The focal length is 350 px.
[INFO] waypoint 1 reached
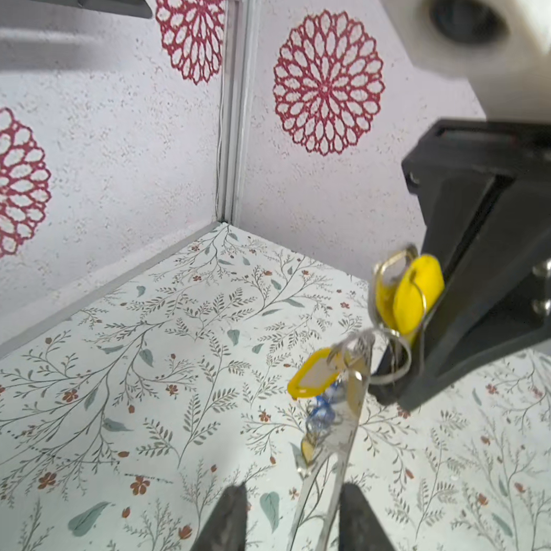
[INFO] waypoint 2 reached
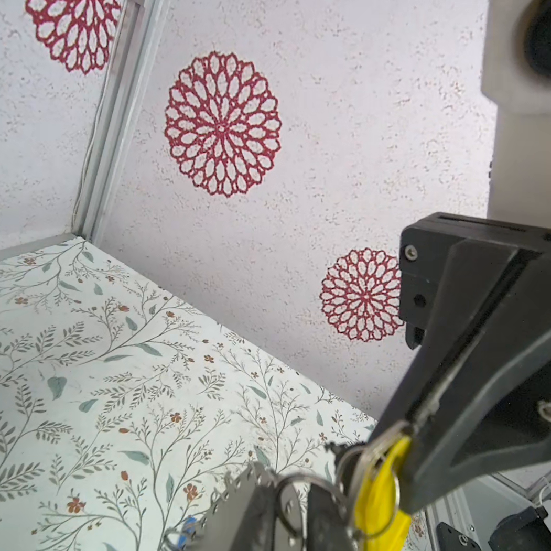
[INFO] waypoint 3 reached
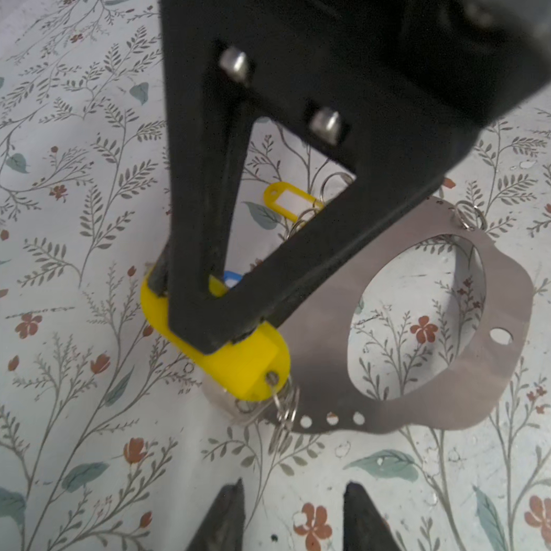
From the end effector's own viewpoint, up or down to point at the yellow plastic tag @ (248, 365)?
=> up
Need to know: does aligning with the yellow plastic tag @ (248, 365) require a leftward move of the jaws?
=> Yes
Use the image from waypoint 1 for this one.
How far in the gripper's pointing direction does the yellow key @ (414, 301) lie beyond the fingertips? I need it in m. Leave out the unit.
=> 0.036
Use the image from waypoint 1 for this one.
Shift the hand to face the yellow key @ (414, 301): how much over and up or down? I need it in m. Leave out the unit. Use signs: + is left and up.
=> [-0.040, 0.038]
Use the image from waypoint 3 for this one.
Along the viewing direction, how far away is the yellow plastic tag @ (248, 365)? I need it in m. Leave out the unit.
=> 0.098
